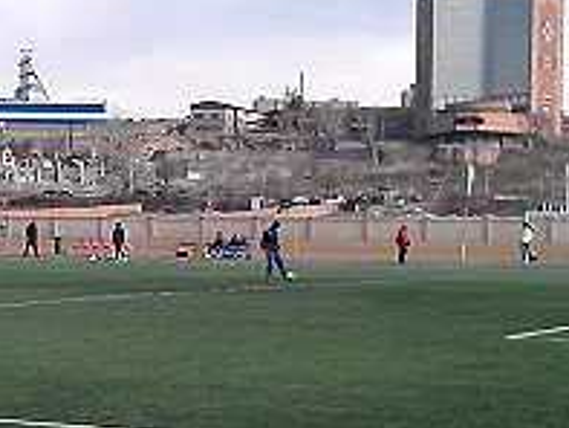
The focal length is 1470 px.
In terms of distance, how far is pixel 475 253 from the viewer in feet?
232

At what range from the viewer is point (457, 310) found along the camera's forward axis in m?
29.4

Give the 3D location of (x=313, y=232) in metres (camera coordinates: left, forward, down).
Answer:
(-1.51, 78.72, 1.02)

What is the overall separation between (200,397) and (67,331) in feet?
29.8

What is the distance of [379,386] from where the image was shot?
15882 mm

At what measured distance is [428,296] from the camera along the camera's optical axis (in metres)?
34.9

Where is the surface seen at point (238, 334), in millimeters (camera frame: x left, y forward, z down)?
(735, 23211, 1904)

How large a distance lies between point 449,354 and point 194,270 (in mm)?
32465

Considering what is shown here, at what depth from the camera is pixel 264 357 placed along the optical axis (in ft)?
63.3

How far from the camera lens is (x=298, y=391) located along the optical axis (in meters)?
15.4

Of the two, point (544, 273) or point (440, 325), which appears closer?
point (440, 325)

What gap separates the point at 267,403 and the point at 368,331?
31.6 ft

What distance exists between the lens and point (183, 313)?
28.1 meters

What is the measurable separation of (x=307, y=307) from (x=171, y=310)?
302cm

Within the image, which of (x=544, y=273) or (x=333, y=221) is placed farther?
(x=333, y=221)

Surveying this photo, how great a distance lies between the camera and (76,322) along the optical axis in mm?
25469

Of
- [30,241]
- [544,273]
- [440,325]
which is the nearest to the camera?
[440,325]

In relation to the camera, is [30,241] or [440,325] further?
[30,241]

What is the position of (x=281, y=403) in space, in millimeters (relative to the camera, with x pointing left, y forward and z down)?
(29, 14429, 1868)

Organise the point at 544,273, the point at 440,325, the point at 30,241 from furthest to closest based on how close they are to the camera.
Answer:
the point at 30,241, the point at 544,273, the point at 440,325

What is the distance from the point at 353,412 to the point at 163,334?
969 cm

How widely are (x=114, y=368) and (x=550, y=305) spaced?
15.7m

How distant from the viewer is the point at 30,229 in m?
70.6
